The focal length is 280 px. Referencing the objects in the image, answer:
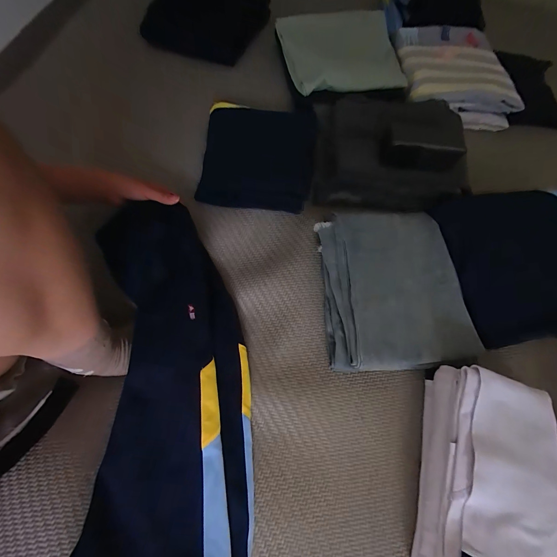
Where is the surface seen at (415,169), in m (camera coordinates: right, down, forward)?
(0.249, -0.198, 0.505)

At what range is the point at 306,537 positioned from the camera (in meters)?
0.349

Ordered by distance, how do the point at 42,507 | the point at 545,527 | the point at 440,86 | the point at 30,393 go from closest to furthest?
1. the point at 545,527
2. the point at 42,507
3. the point at 30,393
4. the point at 440,86

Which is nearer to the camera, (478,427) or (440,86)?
(478,427)

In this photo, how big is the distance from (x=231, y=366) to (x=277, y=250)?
0.698 ft

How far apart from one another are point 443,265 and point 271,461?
1.310ft

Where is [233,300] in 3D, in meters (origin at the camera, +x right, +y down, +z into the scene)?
(-0.076, 0.037, 0.459)

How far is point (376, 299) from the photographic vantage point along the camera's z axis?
439mm

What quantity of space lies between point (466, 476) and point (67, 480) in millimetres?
495

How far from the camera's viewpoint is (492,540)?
29.6cm

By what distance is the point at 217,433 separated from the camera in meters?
0.357

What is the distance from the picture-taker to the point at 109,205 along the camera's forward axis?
1.469ft

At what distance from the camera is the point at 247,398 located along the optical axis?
15.49 inches

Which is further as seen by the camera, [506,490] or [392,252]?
[392,252]

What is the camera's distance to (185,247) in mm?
447

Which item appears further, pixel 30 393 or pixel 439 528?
pixel 30 393

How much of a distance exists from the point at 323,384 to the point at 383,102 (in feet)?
1.951

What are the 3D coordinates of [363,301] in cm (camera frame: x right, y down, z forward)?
(13.2, 3.7, 43.1)

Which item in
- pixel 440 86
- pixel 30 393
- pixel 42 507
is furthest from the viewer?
pixel 440 86

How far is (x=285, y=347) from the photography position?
43.5 centimetres

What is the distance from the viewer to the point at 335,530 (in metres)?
0.354

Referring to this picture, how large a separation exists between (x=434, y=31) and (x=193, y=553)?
1.141 metres

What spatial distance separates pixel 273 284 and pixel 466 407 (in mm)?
311
